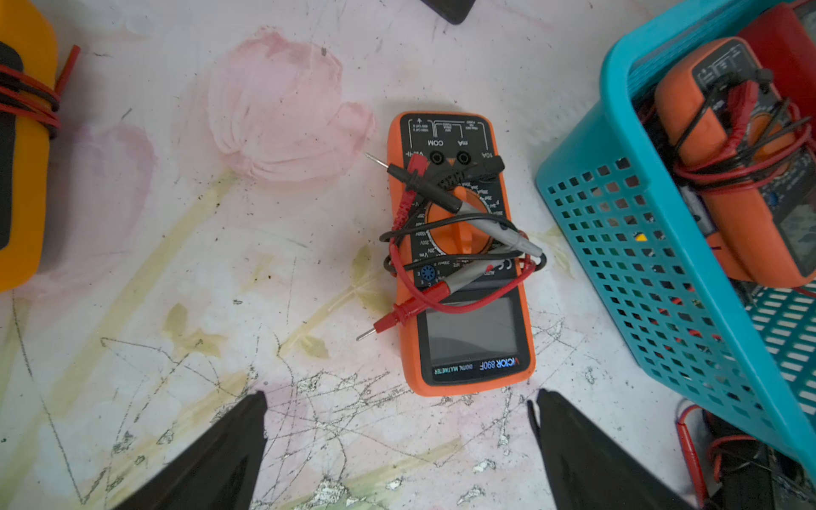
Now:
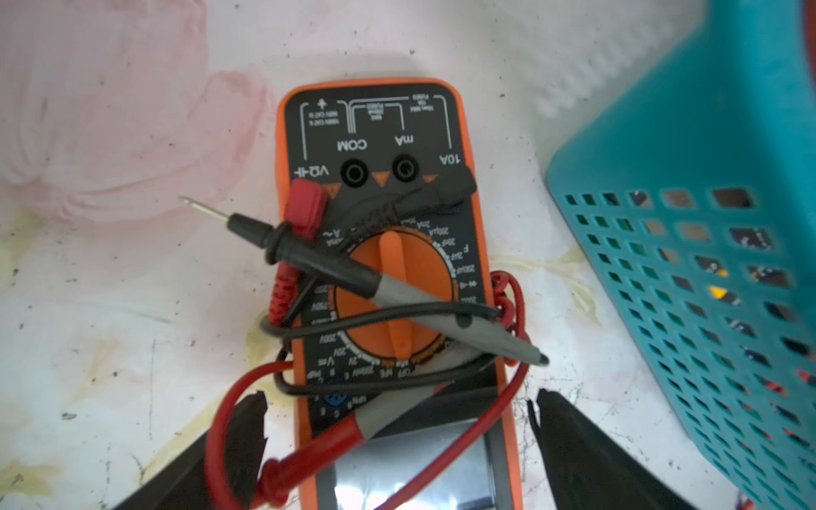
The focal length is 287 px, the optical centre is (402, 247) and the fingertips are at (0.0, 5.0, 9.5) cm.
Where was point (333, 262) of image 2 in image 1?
[438, 190]
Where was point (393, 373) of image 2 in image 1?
[460, 265]
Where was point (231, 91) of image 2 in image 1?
[353, 113]
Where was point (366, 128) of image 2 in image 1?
[442, 135]
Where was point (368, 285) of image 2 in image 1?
[455, 204]
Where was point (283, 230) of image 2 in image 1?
[413, 174]
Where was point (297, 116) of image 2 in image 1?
[406, 125]
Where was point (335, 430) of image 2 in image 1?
[431, 289]
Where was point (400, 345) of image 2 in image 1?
[466, 246]
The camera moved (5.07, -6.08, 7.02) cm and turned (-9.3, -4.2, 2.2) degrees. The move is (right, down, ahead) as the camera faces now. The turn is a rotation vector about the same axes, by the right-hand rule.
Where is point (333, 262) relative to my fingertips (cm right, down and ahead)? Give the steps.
Match in image 1: (438, 190)
Lens distortion: small
With the camera's turn undone = (438, 190) rotated by (9.3, 4.2, -2.2) degrees = (459, 137)
Parallax in x = 459 - 333 = 126 px
Pixels from centre = 459 - 402 = 57 px
Depth = (focal length × move right - pixels from centre × move ahead) / parallax = (287 × 5.07 - 57 × 7.02) / 126 = (1455.09 - 400.14) / 126 = 1054.95 / 126 = 8.4 cm
Right of the camera = (x - centre x) × depth / focal length = (333 - 402) × 8.4 / 287 = -2.0 cm
Down from the camera = (y - centre y) × depth / focal length = (262 - 247) × 8.4 / 287 = 0.4 cm
From the fingertips = (right, down, depth) - fingertips = (-2.0, 0.4, 8.4) - (0.0, 5.0, 9.5) = (-2.0, -4.6, -1.1) cm
Would the fingertips close on that exact spot? no
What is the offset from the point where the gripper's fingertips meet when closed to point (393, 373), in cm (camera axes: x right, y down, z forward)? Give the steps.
Match in image 1: (460, 265)
Lens distortion: small
With the camera's turn undone = (460, 265) rotated by (9.3, 4.2, -2.2) degrees = (482, 215)
Parallax in y = 215 - 373 = -158 px
Pixels from centre = 215 - 247 = -32 px
Depth = (focal length × move down - pixels from centre × move ahead) / parallax = (287 × (-6.08) - (-32) × 7.02) / (-158) = (-1744.96 - (-224.64)) / (-158) = -1520.32 / (-158) = 9.6 cm
Right of the camera ≈ -0.3 cm
Down from the camera ≈ 3.9 cm
From the fingertips = (right, down, depth) - fingertips = (-0.3, 3.9, 9.6) - (0.0, 5.0, 9.5) = (-0.3, -1.1, 0.1) cm
Would the fingertips close on that exact spot? maybe
